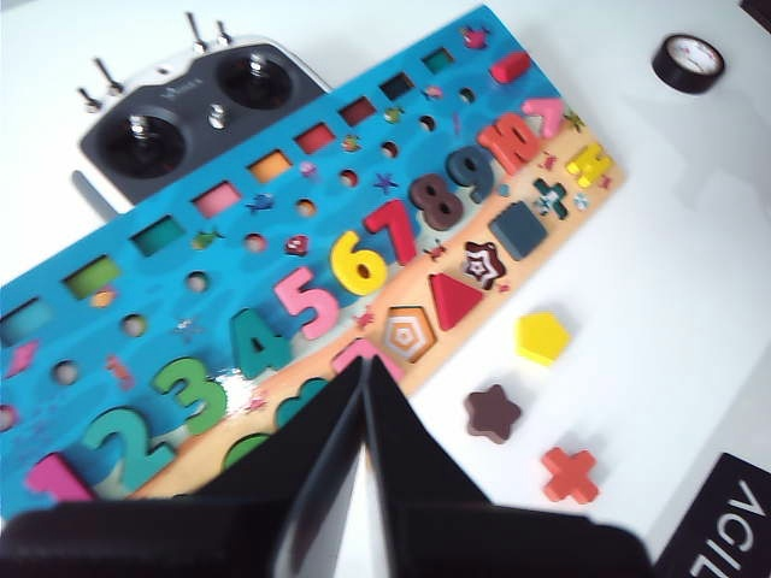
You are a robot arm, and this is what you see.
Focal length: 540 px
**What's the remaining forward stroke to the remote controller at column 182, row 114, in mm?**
236 millimetres

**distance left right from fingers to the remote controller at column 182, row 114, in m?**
0.137 metres left

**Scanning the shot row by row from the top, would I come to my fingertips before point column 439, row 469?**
yes

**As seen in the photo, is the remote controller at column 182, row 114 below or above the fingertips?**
above

